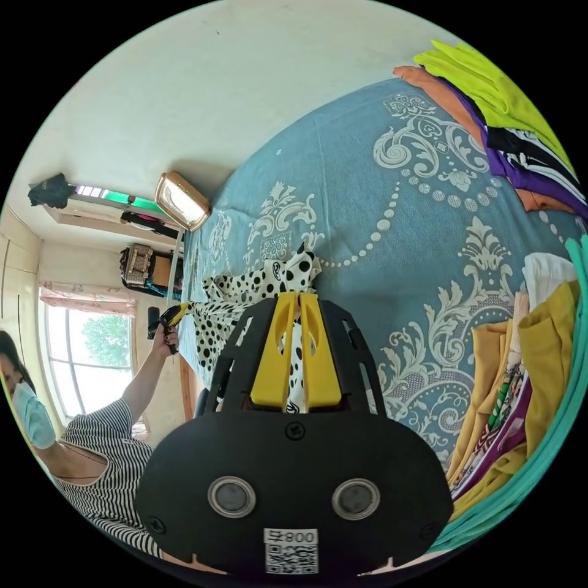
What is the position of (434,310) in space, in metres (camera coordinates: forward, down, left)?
(0.187, 0.016, -0.184)

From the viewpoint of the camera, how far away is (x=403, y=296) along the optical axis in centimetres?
22.0

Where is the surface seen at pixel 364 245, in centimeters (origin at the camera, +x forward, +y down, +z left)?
(26.9, -9.1, -11.4)

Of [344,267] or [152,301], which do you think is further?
[152,301]

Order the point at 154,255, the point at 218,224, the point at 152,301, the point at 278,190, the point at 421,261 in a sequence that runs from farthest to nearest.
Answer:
the point at 152,301, the point at 154,255, the point at 218,224, the point at 278,190, the point at 421,261

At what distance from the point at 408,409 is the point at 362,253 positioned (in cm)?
25.8

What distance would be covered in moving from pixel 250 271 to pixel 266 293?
0.439ft

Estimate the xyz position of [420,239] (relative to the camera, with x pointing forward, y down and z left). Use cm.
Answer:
(20.5, -8.8, -18.1)

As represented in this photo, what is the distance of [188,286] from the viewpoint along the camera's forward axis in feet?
3.31

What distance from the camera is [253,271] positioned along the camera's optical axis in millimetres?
493

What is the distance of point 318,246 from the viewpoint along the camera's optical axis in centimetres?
33.6

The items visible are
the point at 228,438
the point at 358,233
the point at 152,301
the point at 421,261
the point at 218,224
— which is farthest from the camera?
the point at 152,301

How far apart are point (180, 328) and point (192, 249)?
576mm

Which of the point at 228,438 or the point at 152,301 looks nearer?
the point at 228,438

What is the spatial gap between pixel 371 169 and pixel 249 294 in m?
0.42

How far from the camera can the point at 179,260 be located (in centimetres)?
223.5

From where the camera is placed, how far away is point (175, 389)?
2.91 m

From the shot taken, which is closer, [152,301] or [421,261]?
[421,261]

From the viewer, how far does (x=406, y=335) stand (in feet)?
0.69

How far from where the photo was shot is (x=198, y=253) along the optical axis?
0.94 meters

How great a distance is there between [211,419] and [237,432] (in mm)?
11

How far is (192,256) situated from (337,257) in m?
1.11

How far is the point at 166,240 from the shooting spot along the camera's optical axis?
1.82 metres
